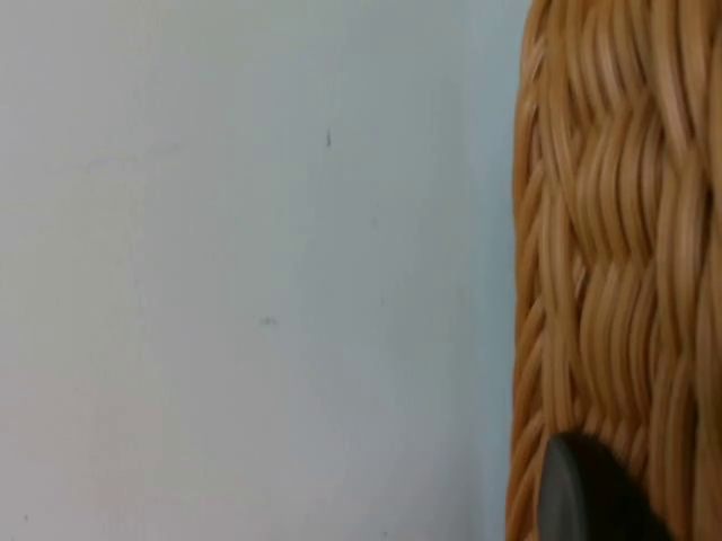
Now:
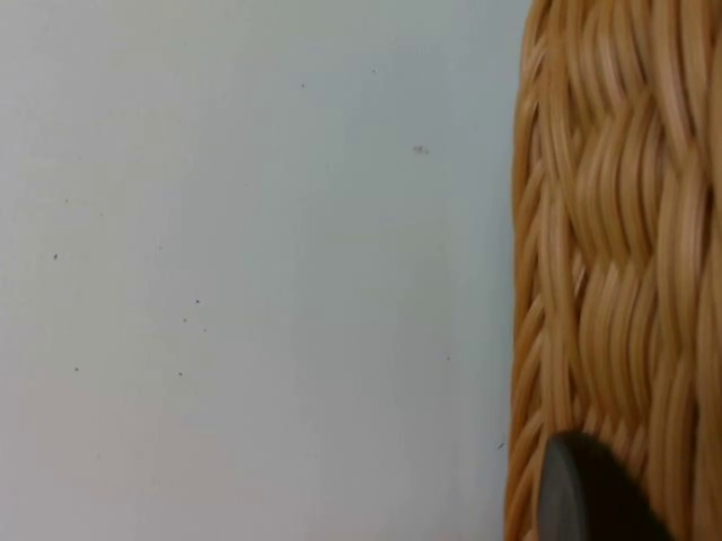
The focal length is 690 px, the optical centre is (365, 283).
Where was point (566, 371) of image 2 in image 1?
moved
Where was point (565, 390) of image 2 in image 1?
moved
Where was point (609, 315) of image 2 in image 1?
moved
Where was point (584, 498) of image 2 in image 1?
on the gripper
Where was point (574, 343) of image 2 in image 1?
moved
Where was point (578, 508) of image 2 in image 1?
on the gripper
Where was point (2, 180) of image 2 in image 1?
out of view
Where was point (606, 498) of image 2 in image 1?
on the gripper
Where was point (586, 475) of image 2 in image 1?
on the gripper
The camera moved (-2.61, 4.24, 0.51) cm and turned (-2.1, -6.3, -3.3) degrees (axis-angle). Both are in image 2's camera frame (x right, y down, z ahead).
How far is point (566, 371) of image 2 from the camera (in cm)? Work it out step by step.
In image 1: it moved, so can't triangulate
Estimated depth: about 12.9 cm
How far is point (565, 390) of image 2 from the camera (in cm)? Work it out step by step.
In image 1: it moved, so can't triangulate
Estimated depth: about 12.9 cm
